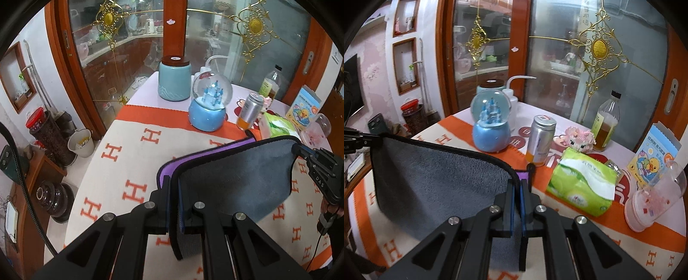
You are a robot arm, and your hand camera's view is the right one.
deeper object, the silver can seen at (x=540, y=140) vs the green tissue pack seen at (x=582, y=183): The silver can.
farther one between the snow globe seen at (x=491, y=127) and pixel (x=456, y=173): The snow globe seen at (x=491, y=127).
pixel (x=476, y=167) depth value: 0.128 meters.
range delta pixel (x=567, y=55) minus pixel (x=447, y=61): -0.407 meters.
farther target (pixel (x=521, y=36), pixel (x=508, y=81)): Pixel (x=521, y=36).
